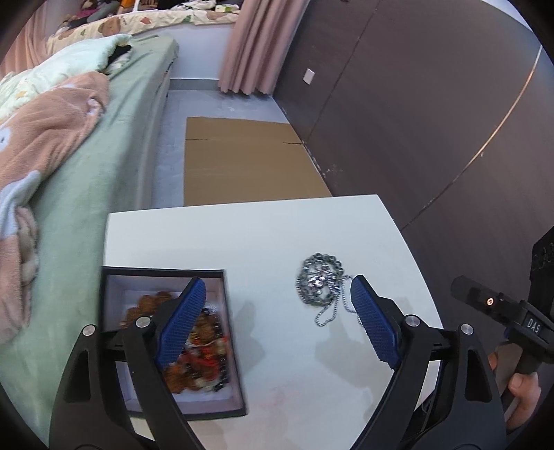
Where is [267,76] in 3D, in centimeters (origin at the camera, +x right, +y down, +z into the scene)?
(-7.2, -108.3, 132.2)

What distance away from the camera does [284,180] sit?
101.0 cm

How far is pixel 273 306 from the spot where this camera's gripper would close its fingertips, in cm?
9.9

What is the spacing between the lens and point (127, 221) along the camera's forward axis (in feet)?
0.680

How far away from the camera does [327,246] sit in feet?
0.919

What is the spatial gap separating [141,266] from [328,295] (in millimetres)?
213

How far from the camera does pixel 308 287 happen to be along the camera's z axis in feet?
0.766

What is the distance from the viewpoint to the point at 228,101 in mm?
1331

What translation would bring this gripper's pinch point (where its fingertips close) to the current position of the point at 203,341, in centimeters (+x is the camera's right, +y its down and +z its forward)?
(-6.3, 6.8, 2.4)

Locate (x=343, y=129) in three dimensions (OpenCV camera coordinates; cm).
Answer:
(31.9, -44.3, 92.4)

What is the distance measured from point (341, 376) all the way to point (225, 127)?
124.6 centimetres

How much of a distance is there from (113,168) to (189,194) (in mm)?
554

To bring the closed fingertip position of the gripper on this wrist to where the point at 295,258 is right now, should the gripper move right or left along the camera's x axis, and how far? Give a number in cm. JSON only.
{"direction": "right", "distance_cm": 2.3}

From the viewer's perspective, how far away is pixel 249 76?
1.252 metres

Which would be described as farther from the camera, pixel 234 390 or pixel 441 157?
pixel 441 157

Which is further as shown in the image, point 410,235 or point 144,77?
point 410,235

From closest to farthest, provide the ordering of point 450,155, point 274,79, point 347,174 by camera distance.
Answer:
point 450,155, point 347,174, point 274,79

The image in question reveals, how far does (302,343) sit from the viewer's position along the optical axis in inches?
7.79

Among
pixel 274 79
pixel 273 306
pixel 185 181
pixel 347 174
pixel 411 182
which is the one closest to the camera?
pixel 273 306

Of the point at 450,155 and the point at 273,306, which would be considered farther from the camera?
the point at 450,155

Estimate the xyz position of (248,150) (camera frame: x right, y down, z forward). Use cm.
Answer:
(-14.7, -37.1, 106.3)

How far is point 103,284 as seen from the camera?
0.119 metres

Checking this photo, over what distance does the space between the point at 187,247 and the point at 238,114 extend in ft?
4.188

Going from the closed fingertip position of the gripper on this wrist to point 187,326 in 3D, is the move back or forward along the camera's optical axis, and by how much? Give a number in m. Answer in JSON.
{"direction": "back", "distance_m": 0.048}

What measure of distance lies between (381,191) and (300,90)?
0.879m

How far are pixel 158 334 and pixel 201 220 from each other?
0.625 feet

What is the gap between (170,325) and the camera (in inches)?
2.73
